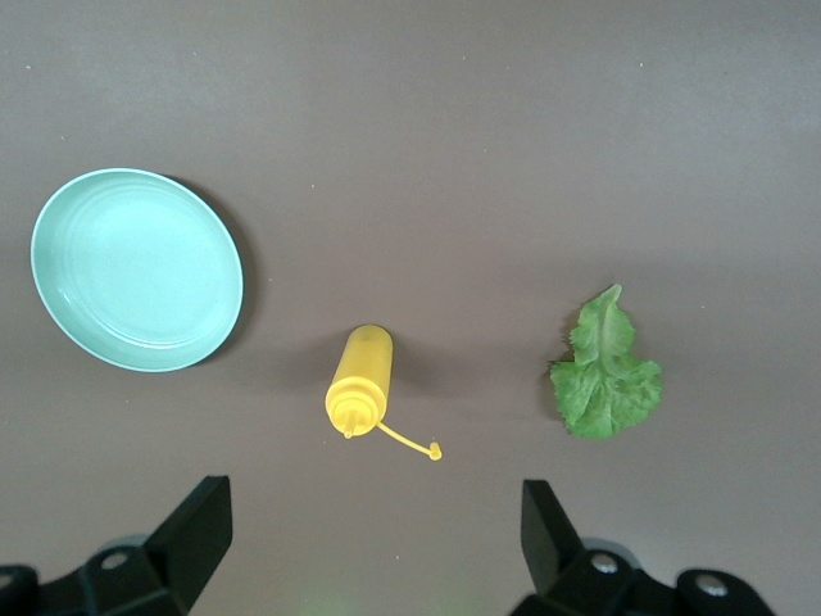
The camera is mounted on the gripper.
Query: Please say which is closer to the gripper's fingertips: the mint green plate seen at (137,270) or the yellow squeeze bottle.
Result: the yellow squeeze bottle
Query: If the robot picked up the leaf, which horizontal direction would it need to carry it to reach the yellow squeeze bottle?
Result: left
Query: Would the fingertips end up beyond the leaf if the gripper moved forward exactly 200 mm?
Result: no
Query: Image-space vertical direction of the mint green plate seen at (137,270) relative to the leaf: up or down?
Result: up
